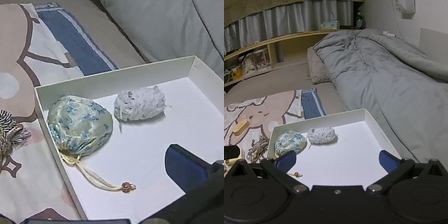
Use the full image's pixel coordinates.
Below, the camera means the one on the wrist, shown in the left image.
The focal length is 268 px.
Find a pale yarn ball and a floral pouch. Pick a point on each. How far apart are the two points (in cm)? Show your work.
Pale yarn ball: pixel (139, 104), depth ≈ 37.9 cm
Floral pouch: pixel (80, 122), depth ≈ 35.5 cm
Difference in the image plane ≈ 8.8 cm
Depth difference = 37.9 − 35.5 = 2.4 cm
Straight-line distance = √(difference in the image plane² + depth difference²) = √(8.8² + 2.4²) = 9.1 cm
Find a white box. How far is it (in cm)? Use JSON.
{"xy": [211, 75], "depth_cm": 44.6}
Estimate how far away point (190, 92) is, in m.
0.468
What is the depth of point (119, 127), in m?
0.390
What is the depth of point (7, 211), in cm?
27.8
